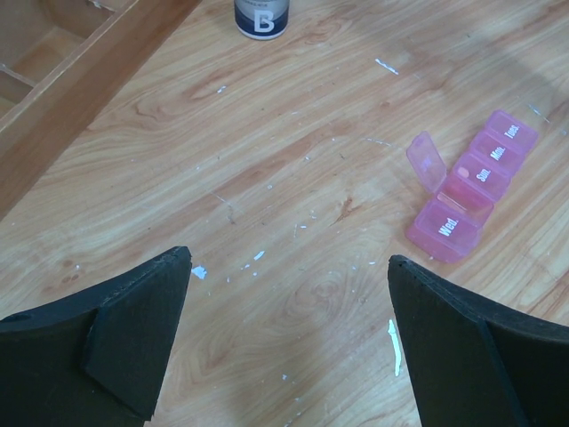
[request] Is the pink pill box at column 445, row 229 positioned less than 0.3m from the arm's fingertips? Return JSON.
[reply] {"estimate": true}
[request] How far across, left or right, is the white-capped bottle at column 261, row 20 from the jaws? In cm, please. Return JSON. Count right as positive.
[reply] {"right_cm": -3.0}
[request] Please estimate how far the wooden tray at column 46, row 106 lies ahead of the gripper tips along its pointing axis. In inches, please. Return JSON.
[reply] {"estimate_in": 4.6}
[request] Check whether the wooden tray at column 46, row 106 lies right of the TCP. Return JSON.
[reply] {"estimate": false}
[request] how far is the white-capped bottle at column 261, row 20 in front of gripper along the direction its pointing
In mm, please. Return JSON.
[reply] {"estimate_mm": 247}
